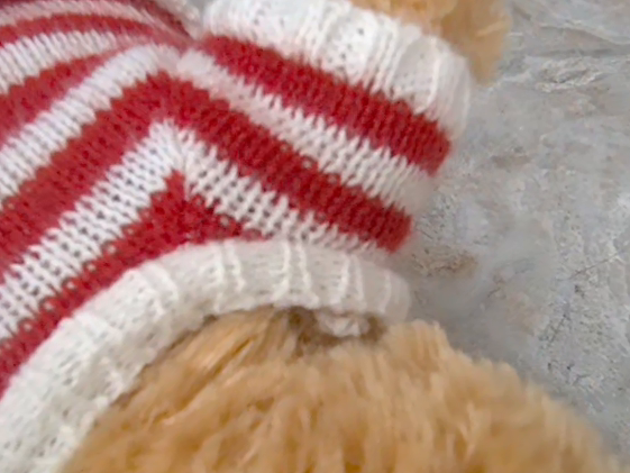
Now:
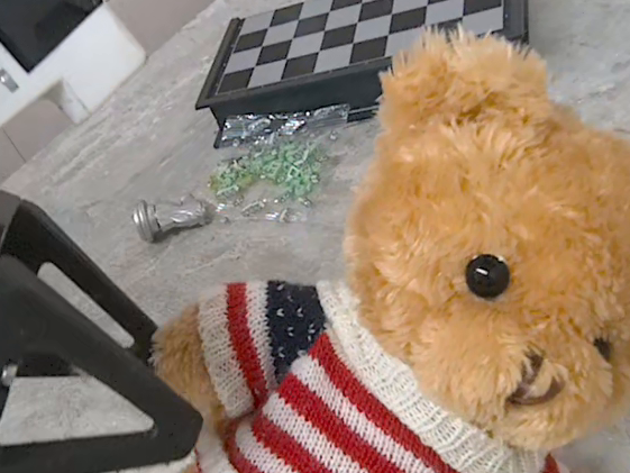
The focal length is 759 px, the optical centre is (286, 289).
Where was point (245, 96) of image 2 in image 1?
out of view
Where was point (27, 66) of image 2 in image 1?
moved
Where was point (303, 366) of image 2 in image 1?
moved
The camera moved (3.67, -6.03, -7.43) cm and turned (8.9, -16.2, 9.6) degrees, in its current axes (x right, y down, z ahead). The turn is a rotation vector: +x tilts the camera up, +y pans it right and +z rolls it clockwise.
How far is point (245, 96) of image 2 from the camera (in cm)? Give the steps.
Same point in image 1: out of view, so can't triangulate
Estimated depth ≈ 58.4 cm
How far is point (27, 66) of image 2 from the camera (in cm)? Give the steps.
Same point in image 1: it moved, so can't triangulate
Estimated depth ≈ 21.1 cm
